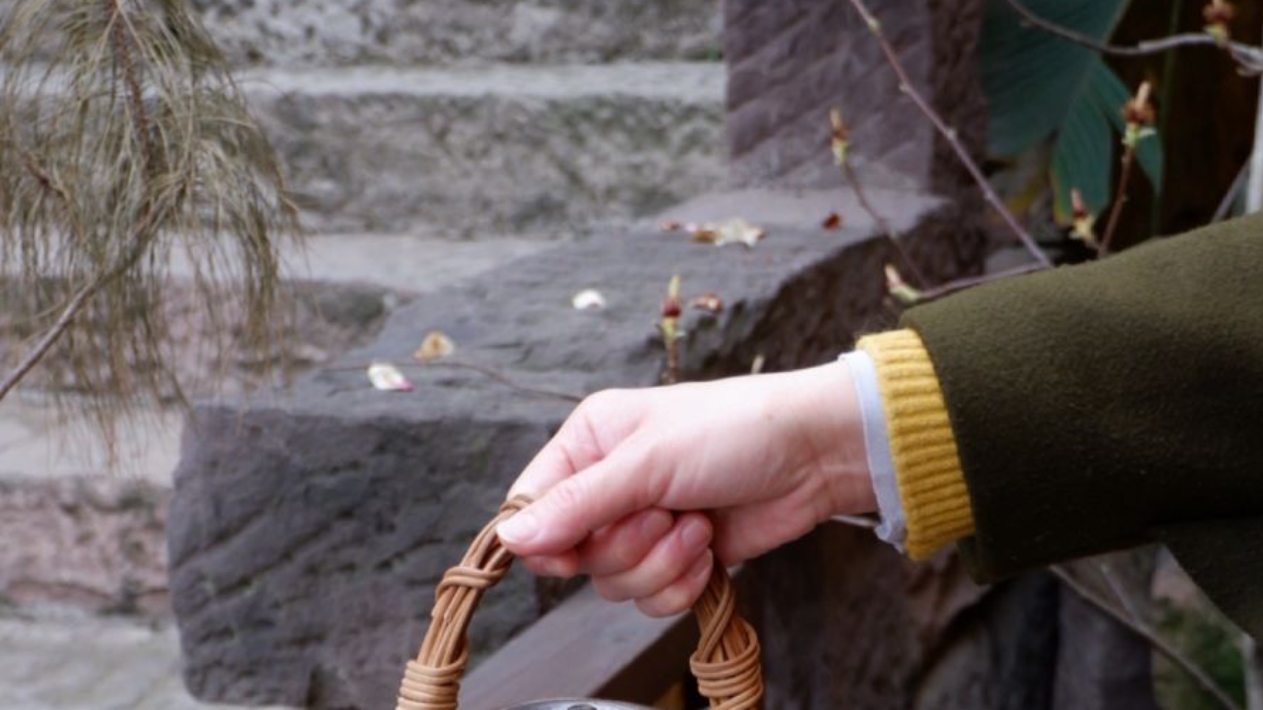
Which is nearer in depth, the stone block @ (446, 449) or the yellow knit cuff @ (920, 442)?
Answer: the yellow knit cuff
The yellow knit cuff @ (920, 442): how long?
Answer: 0.09 metres
